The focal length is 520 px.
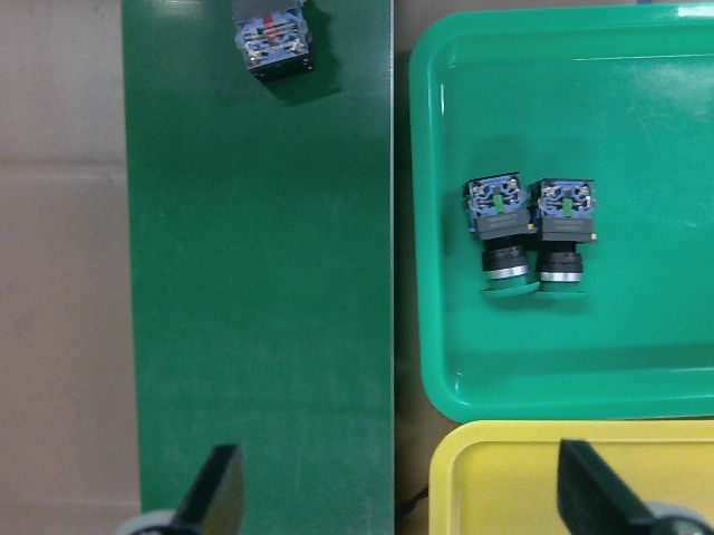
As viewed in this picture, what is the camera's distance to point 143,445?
0.299 meters

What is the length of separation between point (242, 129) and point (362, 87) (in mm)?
69

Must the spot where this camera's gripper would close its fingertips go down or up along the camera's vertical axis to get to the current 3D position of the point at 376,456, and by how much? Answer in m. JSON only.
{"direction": "down", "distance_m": 0.051}

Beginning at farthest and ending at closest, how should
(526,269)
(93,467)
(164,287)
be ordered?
(93,467), (526,269), (164,287)

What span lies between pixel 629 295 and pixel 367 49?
0.796 ft

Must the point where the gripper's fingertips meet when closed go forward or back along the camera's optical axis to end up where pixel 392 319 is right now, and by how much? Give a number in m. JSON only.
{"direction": "forward", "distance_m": 0.131}

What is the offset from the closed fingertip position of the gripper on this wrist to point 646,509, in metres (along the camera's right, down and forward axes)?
(0.051, -0.007, -0.048)

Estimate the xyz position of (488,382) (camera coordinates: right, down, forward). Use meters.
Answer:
(0.086, 0.083, 0.358)

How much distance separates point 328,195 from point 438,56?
0.396 feet

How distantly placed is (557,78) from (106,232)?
0.328 meters

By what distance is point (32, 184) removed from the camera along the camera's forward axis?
359mm

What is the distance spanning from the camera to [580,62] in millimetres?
346

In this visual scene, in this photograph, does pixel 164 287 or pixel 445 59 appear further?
pixel 445 59

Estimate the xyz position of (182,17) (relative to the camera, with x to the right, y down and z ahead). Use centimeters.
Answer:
(-9.8, -13.4, 27.9)

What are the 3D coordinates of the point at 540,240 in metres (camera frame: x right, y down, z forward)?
(0.114, -0.015, 0.332)

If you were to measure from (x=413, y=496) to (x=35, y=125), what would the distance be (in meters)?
0.374

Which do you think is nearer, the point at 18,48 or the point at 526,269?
the point at 526,269

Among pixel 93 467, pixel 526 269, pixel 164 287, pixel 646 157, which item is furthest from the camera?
pixel 93 467

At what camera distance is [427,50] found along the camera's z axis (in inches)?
12.54

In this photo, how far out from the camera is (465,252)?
1.174 feet

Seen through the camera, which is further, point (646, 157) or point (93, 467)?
point (93, 467)

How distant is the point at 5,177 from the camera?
0.359 meters

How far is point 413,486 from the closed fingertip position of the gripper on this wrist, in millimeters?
236

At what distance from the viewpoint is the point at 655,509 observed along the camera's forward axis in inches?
14.45

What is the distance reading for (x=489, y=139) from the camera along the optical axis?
0.352m

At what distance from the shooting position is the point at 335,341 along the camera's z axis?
292mm

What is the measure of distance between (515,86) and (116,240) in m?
0.295
